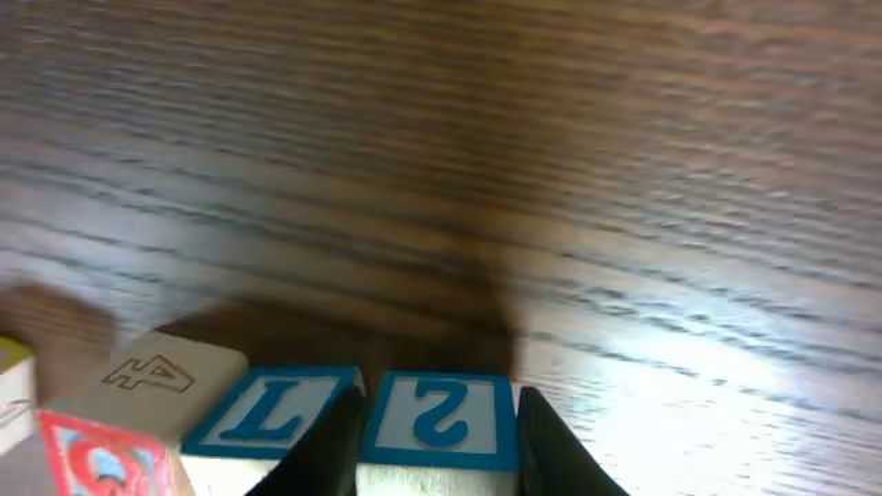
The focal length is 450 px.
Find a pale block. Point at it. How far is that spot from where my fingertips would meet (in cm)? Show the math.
Where the fingertips would meet: pixel (436, 410), depth: about 9.5 cm
Pale block: pixel (438, 445), depth: about 7.8 cm
Forward = object depth - fingertip depth = 7.8 - 9.5 = -1.7 cm
Right of the fingertips: about 0.1 cm
Down from the fingertips: about 0.0 cm
Distance = sqrt(forward^2 + right^2 + down^2) = sqrt((-1.7)^2 + 0.1^2 + 0.0^2) = 1.7 cm
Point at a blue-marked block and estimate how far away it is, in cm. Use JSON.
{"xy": [258, 422], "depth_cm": 9.4}
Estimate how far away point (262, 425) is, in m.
0.093
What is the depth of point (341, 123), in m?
0.090
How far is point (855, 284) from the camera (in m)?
0.085
